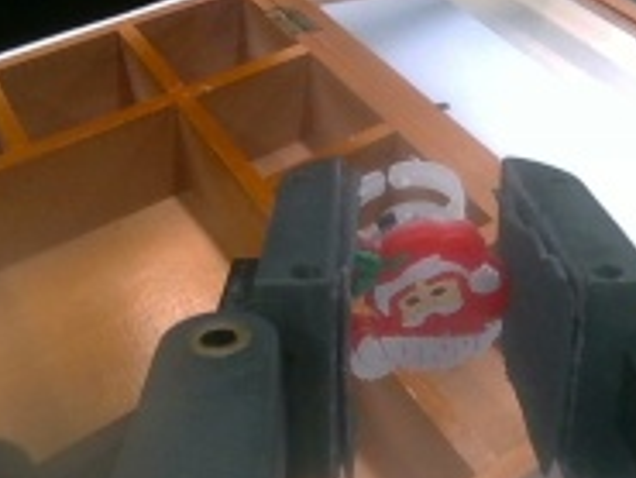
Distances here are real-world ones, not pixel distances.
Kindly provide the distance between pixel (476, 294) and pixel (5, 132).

24.5 centimeters

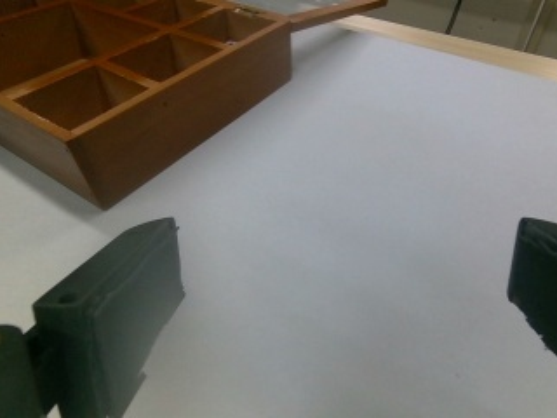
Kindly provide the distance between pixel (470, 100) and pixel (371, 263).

19.0 centimeters

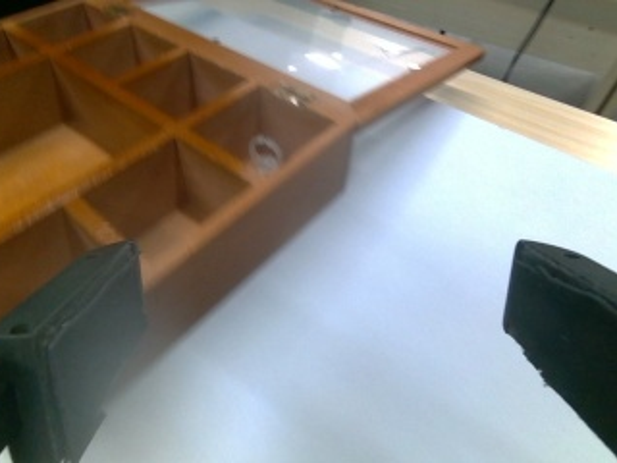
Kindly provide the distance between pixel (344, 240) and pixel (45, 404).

18.3 centimeters

